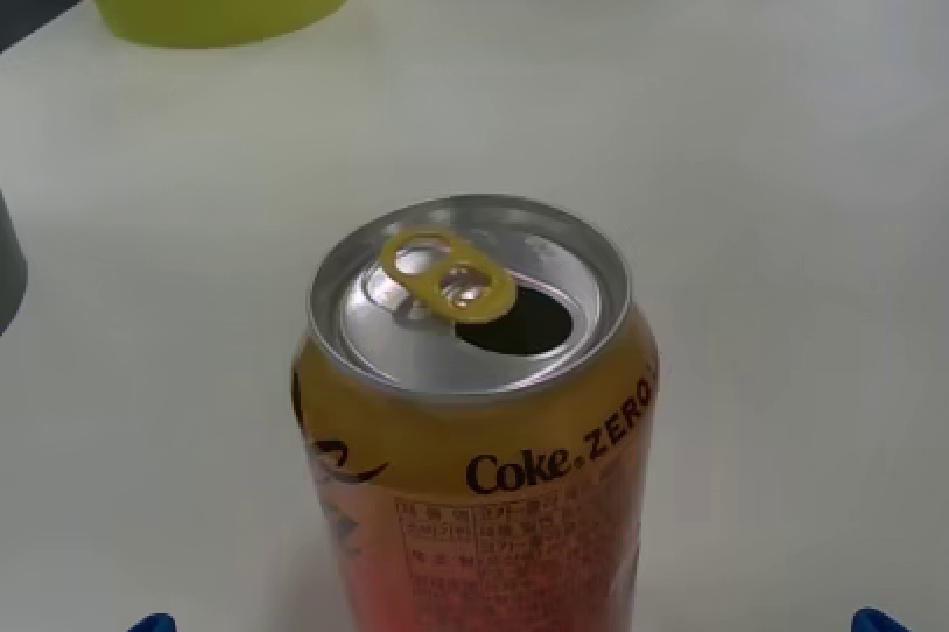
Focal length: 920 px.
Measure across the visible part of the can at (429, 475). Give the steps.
True size ≈ 5.9 cm
Edge pixels: (310, 462), (639, 498)
Apparent size = sqrt((639 - 310)^2 + (498 - 462)^2) = 331 px
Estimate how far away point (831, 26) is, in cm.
52.9
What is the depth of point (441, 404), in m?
0.14
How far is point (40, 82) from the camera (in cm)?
50.6
